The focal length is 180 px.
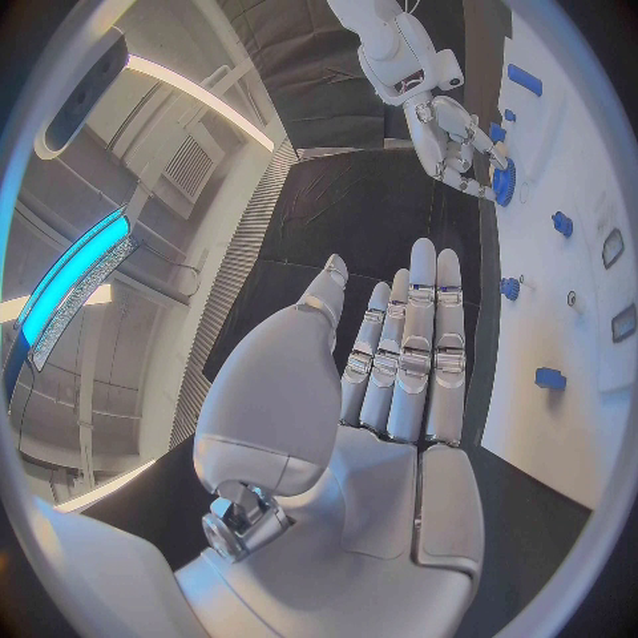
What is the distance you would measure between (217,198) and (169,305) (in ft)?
3.85

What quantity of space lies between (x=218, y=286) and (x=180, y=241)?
1247mm

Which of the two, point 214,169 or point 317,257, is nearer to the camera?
point 317,257

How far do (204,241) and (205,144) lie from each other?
111.1 cm

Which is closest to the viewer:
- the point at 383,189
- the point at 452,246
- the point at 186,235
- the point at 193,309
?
the point at 452,246

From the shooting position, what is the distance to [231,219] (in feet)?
5.20

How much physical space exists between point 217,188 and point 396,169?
2216mm

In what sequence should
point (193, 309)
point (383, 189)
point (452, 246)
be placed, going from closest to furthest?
point (452, 246), point (383, 189), point (193, 309)

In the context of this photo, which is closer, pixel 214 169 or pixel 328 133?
pixel 328 133

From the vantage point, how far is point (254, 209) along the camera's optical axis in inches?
56.99

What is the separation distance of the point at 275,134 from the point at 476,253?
93.01 inches

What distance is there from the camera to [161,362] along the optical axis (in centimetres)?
154.8

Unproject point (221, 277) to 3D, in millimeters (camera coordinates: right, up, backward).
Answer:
(-889, 309, -1418)

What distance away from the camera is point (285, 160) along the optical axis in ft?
4.77

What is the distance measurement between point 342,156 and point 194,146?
1945mm

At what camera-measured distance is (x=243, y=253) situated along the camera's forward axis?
1351 mm

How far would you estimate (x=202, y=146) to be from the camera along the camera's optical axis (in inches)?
62.27

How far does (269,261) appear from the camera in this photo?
44.37 inches

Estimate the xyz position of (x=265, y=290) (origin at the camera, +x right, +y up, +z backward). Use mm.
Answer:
(-358, 153, -1082)

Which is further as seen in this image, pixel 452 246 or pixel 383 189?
pixel 383 189

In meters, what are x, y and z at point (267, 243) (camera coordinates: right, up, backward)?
(-0.383, 0.432, -1.181)

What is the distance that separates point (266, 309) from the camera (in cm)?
103.8

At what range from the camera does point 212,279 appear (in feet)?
4.87
